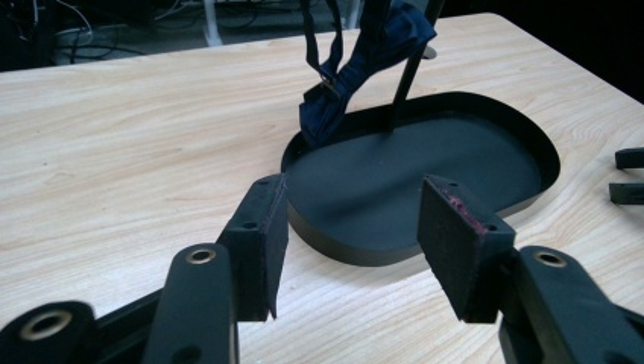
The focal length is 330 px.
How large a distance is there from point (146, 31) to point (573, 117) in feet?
5.857

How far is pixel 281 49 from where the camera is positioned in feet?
1.504

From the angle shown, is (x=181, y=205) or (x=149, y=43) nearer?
(x=181, y=205)

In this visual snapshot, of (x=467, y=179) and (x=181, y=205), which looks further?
(x=467, y=179)

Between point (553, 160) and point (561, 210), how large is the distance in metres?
0.052

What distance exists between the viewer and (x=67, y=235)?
25.2 cm

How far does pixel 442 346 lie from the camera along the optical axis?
0.234 m

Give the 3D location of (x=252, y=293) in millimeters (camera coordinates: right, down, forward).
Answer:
(-16, 26, 77)

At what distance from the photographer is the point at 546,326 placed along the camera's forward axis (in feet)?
0.176

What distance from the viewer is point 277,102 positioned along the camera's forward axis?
0.384 metres

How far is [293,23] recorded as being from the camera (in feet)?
6.020

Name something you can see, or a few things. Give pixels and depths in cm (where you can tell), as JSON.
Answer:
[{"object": "dark blue bow tie", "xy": [357, 69]}, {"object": "oval base tray", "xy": [372, 191], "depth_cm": 31.4}]

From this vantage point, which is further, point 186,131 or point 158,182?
point 186,131

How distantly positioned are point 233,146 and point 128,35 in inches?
63.93

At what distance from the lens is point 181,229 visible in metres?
0.268

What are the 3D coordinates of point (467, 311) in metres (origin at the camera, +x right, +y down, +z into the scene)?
(0.034, 0.031, 0.077)

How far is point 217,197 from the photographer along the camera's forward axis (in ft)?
0.954

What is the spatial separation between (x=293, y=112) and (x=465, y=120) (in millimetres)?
209
